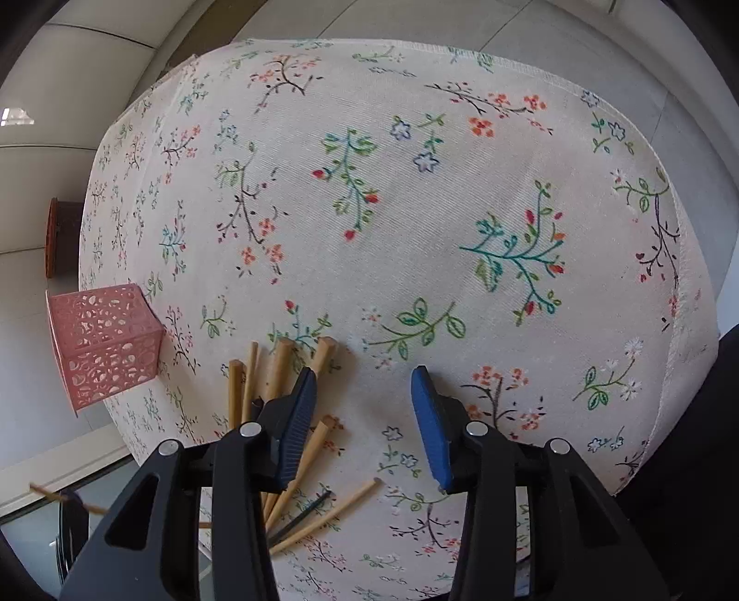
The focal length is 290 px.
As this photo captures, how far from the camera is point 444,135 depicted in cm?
10.2

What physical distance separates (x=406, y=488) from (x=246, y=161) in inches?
8.16

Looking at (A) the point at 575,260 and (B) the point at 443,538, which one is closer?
(A) the point at 575,260

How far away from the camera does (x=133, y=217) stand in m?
0.203

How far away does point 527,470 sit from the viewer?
0.064 m

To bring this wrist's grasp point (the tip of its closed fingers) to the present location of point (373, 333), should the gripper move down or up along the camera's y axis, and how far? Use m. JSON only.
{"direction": "up", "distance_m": 0.024}

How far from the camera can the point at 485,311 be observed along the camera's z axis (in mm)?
109

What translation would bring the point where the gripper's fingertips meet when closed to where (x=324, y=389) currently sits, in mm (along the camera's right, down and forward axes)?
(-22, 7, 14)

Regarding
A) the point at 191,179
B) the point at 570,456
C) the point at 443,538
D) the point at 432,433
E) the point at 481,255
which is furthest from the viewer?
the point at 191,179

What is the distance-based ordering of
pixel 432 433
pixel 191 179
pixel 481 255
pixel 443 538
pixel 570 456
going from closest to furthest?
pixel 570 456
pixel 432 433
pixel 481 255
pixel 443 538
pixel 191 179

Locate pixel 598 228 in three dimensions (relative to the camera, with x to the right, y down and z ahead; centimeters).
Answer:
(9.6, -3.2, 8.5)

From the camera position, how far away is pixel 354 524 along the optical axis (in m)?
0.156

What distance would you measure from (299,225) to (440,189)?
69mm

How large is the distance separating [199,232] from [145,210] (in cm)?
10.2

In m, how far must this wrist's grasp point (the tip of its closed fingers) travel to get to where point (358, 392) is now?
0.010

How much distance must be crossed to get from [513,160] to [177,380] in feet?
0.912

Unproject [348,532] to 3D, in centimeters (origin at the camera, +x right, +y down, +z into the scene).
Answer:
(-1.2, 16.6, 16.0)

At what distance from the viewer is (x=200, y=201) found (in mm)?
158

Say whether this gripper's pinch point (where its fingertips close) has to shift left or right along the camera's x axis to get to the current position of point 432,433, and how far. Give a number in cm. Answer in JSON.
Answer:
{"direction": "right", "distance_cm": 2.1}

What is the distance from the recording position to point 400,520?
0.463 ft

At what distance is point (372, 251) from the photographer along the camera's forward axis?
0.401ft

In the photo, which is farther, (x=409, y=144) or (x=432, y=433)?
(x=409, y=144)

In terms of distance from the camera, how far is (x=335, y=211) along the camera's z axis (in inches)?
4.94

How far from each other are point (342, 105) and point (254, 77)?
7.9 cm

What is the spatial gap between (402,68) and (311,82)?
4.9 centimetres

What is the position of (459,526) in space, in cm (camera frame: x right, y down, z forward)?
(5.7, 13.4, 12.7)

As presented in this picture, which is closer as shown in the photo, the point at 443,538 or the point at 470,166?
the point at 470,166
